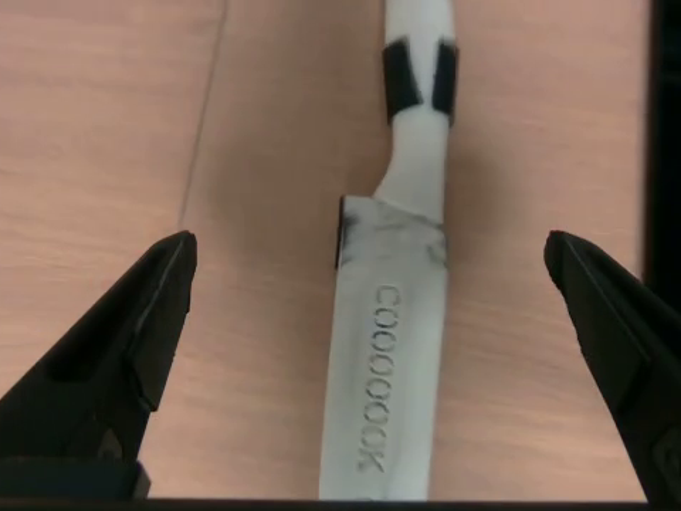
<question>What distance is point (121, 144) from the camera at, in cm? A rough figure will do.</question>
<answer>22</answer>
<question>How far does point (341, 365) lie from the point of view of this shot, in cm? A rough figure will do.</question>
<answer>19</answer>
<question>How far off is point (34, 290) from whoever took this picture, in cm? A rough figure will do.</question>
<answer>21</answer>
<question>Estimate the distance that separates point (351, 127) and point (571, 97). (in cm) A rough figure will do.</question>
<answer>11</answer>
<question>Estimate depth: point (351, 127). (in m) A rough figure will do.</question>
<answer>0.22</answer>
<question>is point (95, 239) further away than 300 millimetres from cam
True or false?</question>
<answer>False.</answer>
